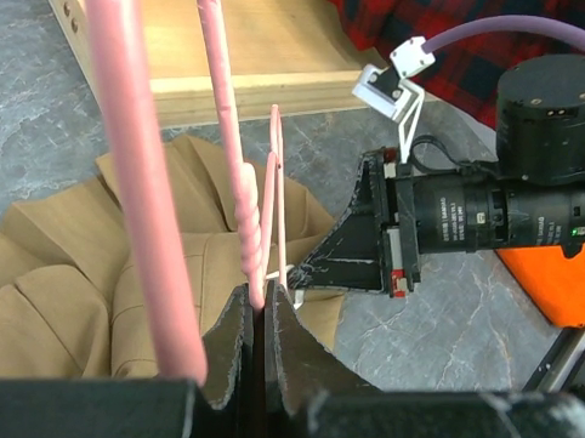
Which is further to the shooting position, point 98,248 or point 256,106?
point 256,106

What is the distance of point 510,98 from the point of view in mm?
263

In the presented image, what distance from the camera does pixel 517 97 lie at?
26.2 cm

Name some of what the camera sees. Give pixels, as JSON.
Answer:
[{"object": "pink hanger", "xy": [141, 187]}]

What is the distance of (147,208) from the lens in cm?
6.0

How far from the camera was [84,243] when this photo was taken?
1.107ft

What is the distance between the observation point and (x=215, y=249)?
0.35 metres

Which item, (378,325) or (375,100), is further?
(378,325)

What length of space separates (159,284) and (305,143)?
490mm

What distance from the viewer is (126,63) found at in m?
0.06

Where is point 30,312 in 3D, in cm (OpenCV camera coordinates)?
(-15.9, 5.7, 27.7)

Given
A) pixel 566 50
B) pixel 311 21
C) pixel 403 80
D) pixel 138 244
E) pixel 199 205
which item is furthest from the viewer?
pixel 311 21

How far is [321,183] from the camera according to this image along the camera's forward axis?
51.8 cm

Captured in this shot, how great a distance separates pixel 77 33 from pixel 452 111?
1.797 feet

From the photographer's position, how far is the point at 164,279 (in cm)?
6.3

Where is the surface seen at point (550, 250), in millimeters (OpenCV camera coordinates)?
(322, 40, 608)

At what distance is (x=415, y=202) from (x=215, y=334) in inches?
9.68

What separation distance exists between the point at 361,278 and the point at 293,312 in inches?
9.58
